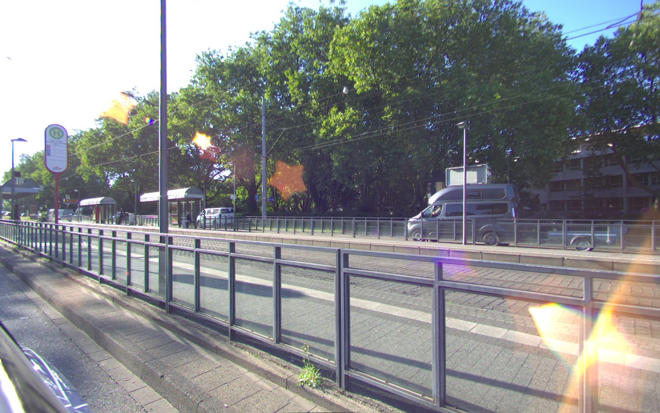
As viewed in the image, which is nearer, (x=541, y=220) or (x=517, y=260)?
(x=517, y=260)

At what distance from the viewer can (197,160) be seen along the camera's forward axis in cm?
4582

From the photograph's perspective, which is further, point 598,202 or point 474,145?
point 598,202

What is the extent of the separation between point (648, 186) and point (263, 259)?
45.0 meters

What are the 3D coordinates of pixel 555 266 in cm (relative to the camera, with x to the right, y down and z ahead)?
(599, 155, 892)

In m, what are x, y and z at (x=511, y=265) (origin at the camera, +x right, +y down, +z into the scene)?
(5.18, 1.62, 9.53)

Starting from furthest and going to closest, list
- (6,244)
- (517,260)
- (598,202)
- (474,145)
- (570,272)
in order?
(598,202), (474,145), (6,244), (517,260), (570,272)

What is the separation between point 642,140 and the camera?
32.7 meters

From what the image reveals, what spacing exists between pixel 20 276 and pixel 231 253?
609 centimetres

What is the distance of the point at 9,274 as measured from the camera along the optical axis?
874cm

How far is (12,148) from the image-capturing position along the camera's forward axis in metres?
15.1

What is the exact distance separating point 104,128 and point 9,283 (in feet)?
201

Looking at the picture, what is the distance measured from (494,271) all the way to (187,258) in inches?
375

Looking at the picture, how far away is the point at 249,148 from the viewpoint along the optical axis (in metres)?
35.2

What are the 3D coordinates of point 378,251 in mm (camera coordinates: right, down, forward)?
(1969, 1633, 12512)

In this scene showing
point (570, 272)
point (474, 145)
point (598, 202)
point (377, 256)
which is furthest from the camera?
point (598, 202)

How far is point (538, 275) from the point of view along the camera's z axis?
8.19 meters

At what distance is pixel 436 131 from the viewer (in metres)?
26.2

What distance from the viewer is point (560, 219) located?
440 inches

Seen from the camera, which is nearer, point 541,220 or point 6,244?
point 541,220

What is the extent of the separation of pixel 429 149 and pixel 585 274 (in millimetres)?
18311

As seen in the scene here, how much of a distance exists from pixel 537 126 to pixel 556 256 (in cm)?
1703

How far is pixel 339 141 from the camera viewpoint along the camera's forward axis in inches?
1075
